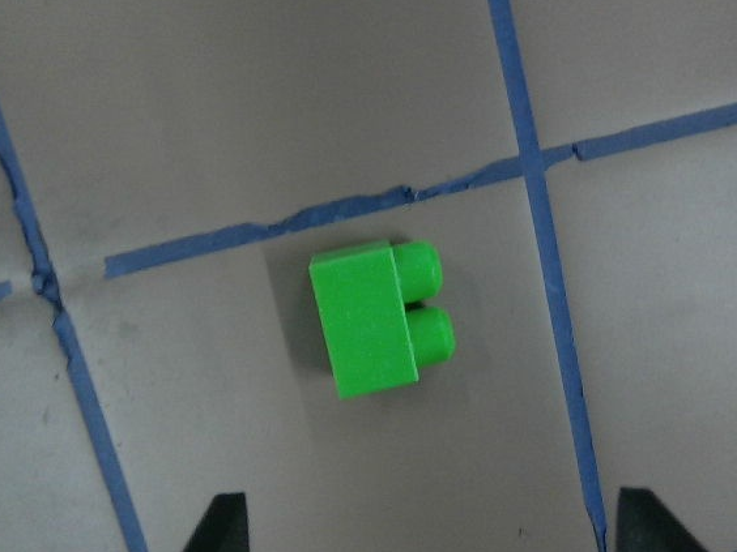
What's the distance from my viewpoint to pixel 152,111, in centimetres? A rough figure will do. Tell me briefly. Depth: 28 cm.
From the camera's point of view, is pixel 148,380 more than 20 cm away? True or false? true
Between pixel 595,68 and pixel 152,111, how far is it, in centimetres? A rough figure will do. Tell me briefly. Around 21 cm, point to point.
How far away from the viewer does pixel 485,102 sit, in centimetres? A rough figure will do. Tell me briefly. Its depth is about 29 cm.
